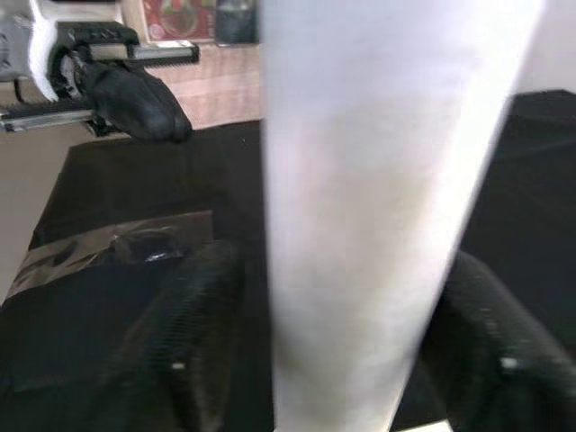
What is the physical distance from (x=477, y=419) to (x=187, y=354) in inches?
2.01

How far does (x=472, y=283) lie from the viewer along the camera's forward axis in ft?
0.219

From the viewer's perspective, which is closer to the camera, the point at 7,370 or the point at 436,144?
the point at 436,144

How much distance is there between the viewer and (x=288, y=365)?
0.257ft

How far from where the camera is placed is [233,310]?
0.076m

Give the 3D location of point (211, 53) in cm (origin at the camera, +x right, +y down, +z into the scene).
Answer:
(-14.5, -29.0, 66.8)

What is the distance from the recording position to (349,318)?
64 millimetres

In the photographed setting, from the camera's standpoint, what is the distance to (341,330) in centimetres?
6.6

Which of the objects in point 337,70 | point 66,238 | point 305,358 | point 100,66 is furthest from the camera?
point 66,238

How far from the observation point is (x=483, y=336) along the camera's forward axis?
0.199 ft

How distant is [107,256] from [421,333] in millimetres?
344

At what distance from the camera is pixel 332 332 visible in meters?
0.067

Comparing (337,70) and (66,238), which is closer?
(337,70)

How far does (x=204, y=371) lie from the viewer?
0.209 feet

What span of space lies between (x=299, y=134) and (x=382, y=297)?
31mm

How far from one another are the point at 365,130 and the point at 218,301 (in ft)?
0.139

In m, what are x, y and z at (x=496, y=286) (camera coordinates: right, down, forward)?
(0.039, 0.014, 0.068)

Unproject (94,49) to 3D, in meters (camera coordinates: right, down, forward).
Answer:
(-0.112, -0.092, 0.207)

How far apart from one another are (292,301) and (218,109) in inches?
27.75

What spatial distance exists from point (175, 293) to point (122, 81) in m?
0.170

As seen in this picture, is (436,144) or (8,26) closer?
(436,144)

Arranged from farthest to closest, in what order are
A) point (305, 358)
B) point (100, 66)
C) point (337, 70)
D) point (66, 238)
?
point (66, 238) > point (100, 66) > point (305, 358) > point (337, 70)

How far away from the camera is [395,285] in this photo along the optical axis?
0.199 ft
